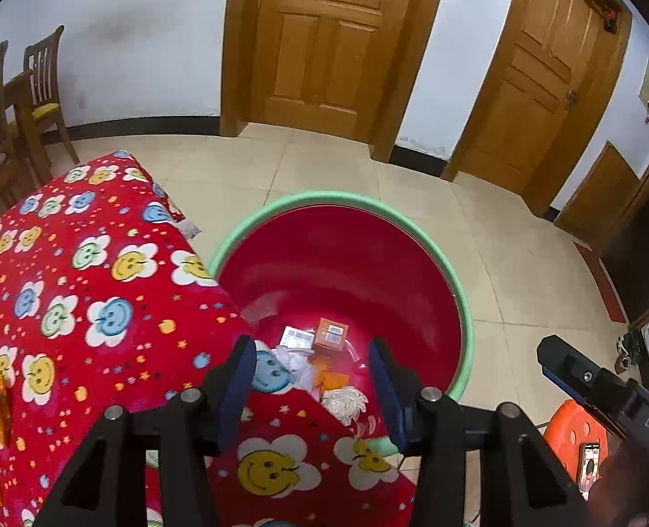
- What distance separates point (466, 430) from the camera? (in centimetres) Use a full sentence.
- Along the camera's viewing axis, point (466, 430) is 6.2 centimeters out.
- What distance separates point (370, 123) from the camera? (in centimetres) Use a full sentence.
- Along the camera's viewing axis, point (370, 123) is 150.9 centimeters out.
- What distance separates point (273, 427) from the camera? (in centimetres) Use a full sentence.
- Along the camera's viewing axis, point (273, 427) is 11.9 centimeters out.
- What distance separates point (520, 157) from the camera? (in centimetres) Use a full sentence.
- Along the camera's viewing axis, point (520, 157) is 146.9 centimeters out.
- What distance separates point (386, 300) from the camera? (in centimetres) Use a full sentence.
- Along the camera's viewing axis, point (386, 300) is 35.4 centimeters out.
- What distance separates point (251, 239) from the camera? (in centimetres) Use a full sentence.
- Along the camera's viewing axis, point (251, 239) is 25.6 centimeters out.
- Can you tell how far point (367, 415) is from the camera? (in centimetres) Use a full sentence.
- Relative to the camera, point (367, 415) sits at a depth of 34.3 centimeters.
